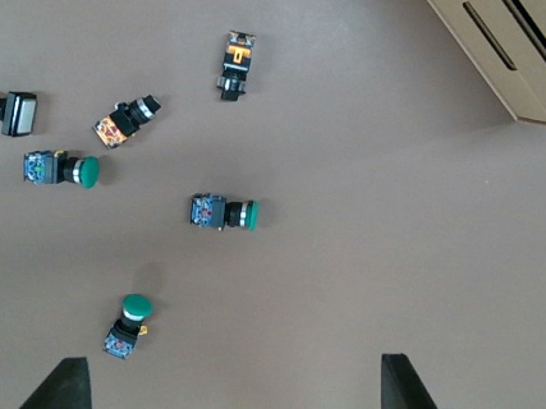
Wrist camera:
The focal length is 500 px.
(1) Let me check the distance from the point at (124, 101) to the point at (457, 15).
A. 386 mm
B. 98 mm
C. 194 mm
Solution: A
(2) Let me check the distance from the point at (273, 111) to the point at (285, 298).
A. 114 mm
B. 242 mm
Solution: B
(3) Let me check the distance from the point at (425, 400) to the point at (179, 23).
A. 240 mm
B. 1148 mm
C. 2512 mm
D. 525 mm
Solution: D
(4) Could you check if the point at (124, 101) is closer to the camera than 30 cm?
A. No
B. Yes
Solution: A
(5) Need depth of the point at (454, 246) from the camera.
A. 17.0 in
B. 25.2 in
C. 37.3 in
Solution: B
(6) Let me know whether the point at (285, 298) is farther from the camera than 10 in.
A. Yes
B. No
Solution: A
